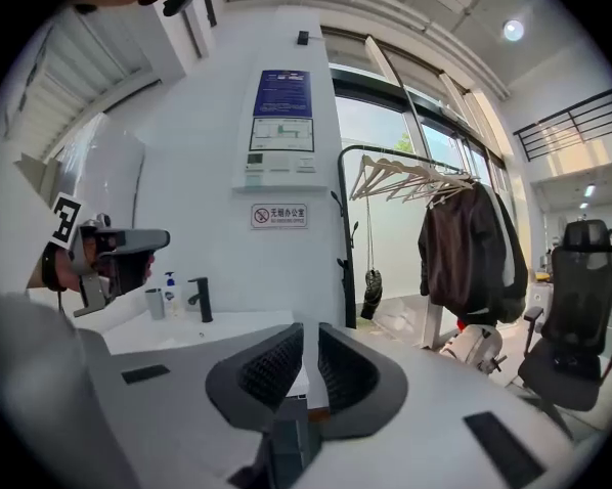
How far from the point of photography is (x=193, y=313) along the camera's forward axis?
1.852 feet

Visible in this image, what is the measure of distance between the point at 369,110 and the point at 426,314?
1972mm

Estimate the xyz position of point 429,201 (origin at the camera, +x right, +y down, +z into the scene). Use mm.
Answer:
(833, -300, 853)

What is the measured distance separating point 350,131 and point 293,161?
0.847m

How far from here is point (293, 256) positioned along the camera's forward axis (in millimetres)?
671

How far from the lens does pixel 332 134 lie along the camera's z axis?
67.6 centimetres

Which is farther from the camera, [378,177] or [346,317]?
[378,177]

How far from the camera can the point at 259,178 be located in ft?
2.054

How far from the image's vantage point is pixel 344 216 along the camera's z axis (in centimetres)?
62.1

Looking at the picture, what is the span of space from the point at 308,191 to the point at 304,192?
19 mm

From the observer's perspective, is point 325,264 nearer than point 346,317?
No

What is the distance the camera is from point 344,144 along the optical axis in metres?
1.059

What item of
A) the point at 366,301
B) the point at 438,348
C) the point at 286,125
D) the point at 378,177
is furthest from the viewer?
the point at 438,348

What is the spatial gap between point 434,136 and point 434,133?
55mm

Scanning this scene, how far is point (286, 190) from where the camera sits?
0.672 metres

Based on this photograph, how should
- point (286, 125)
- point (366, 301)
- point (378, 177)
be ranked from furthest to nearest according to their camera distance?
point (378, 177), point (286, 125), point (366, 301)

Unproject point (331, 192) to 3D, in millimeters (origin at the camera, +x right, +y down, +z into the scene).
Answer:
(106, -220, 632)

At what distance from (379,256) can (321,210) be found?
54.6 centimetres

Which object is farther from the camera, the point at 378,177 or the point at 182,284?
the point at 378,177

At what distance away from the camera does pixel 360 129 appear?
1115mm

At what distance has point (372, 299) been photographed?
0.563 m

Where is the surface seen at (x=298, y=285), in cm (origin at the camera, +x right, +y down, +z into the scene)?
(-3.4, 18.2, 66.1)

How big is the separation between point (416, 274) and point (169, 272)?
1.490 m
